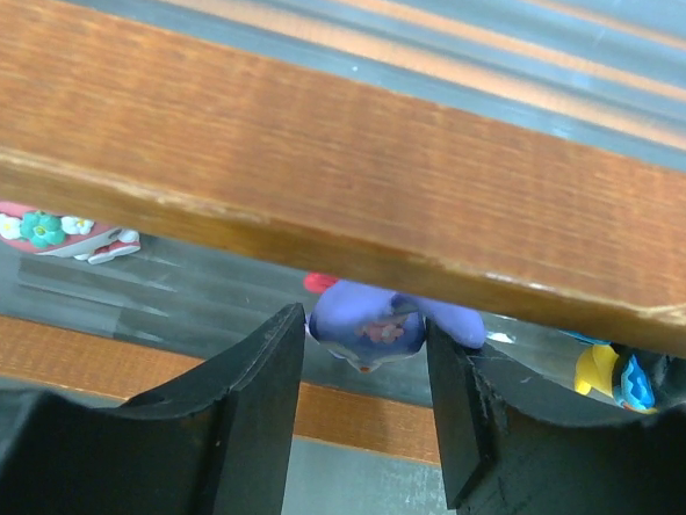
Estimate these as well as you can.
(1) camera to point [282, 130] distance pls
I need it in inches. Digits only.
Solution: 1.7
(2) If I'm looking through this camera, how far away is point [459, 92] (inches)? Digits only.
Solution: 8.6
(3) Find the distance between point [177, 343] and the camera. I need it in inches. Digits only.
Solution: 7.0
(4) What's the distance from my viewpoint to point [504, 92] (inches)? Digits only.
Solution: 8.7
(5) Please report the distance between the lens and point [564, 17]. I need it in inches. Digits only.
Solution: 9.0
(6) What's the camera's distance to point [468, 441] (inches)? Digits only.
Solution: 3.4
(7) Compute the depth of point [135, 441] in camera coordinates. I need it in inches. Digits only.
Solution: 1.9
